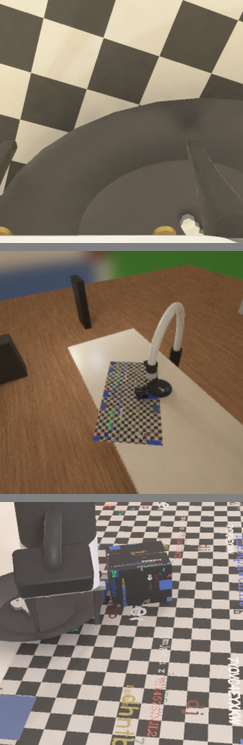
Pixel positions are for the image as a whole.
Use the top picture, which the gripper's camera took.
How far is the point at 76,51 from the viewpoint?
119 mm

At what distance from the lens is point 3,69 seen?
0.122 metres

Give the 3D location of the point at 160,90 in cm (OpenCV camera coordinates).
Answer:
(1.4, -1.2, 12.7)

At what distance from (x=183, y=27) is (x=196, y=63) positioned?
1.4 centimetres

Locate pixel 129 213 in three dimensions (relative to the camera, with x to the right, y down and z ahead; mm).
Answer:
(4, 40, 154)

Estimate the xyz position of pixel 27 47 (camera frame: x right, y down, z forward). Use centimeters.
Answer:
(-3.2, -2.5, 11.8)

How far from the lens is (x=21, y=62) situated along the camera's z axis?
0.397 feet

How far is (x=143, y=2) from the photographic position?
0.363 feet

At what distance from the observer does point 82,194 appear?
0.470ft

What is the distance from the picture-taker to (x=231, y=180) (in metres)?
0.145

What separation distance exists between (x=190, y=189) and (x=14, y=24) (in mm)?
94

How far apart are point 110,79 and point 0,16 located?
41 millimetres

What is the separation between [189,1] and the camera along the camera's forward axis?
11.1 cm

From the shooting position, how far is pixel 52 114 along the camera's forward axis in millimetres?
132

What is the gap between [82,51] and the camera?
119mm
